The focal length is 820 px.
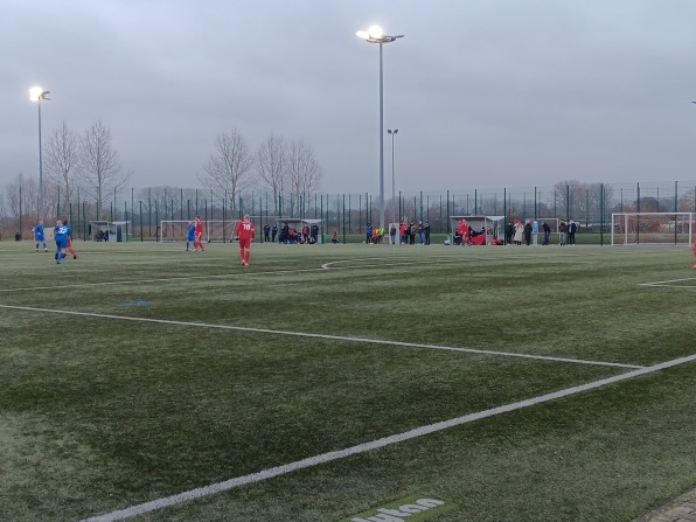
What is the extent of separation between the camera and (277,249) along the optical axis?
44.3 meters

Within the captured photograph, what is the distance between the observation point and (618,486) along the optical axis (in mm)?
4313

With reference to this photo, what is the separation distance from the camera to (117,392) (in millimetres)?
6731

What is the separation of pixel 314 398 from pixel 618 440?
7.74 feet

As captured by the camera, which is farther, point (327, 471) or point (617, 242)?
point (617, 242)

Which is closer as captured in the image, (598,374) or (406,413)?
(406,413)

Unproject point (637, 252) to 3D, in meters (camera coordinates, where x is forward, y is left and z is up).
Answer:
(35.19, -12.44, 0.35)

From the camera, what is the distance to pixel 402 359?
8.31 m

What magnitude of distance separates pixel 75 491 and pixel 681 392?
469cm

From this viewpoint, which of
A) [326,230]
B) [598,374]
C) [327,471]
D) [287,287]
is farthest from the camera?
[326,230]

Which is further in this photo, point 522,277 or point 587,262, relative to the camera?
point 587,262

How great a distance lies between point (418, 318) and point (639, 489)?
24.2 feet

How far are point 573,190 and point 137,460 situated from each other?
56.8 metres

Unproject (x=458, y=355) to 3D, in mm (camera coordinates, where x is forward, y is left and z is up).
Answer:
(8446, -1140, -977)

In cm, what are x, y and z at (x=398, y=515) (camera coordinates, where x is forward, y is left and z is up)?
(391, -24, -122)

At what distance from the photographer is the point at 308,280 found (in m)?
18.7

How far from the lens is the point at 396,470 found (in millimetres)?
4610

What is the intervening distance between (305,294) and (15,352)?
7.00m

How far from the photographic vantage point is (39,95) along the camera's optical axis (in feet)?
211

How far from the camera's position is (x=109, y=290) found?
16625 mm

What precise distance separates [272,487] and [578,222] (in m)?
57.1

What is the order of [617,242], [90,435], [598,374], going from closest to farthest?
1. [90,435]
2. [598,374]
3. [617,242]

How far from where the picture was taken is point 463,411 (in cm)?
595
